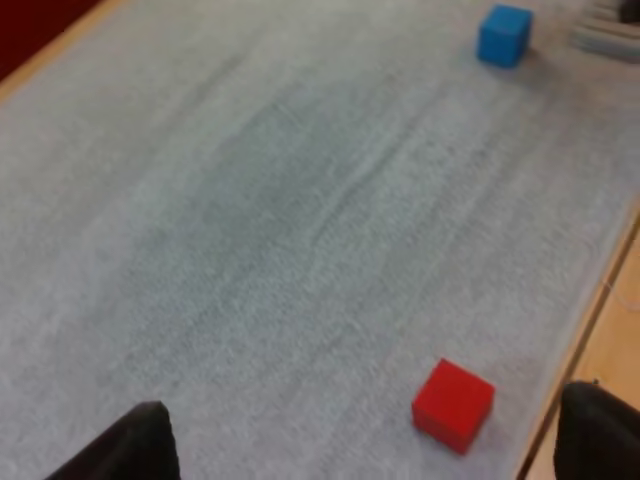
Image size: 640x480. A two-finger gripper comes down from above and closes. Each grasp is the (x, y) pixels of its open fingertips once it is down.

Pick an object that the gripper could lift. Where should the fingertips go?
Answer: [[413, 389], [496, 439]]

